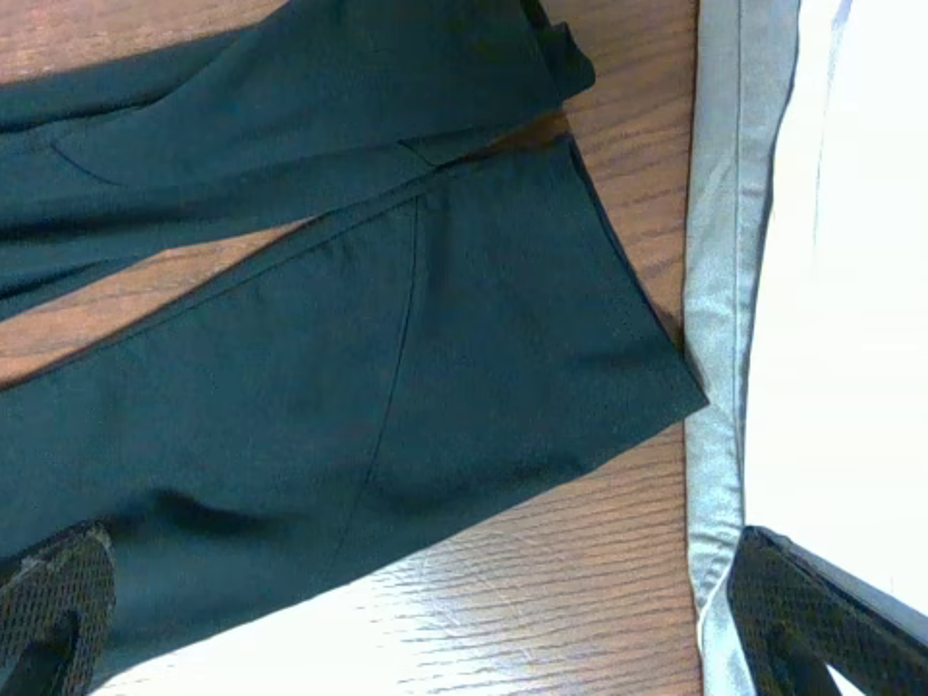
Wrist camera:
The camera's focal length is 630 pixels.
(1) Distance the end effector must still advance to draw level with the black fabric at (x=422, y=360) in cm?
Solution: 15.5 centimetres
